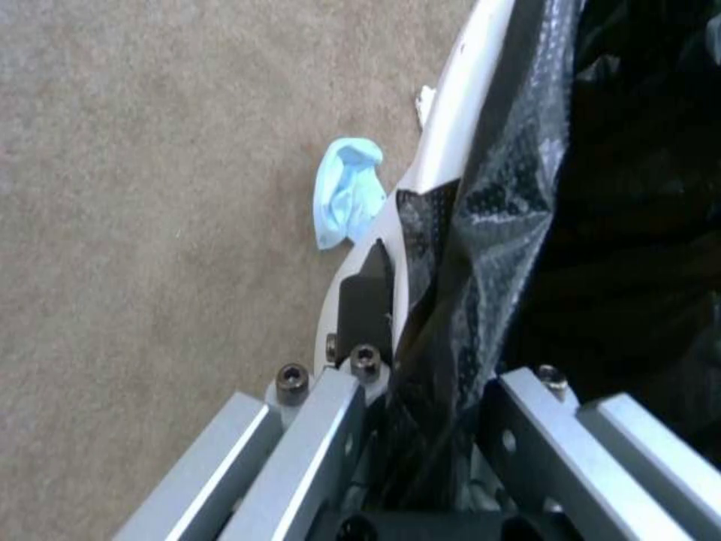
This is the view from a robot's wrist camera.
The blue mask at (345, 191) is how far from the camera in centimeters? 38.9 centimetres
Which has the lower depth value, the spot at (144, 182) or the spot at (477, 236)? the spot at (477, 236)
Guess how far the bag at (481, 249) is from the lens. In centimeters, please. 8.3 centimetres
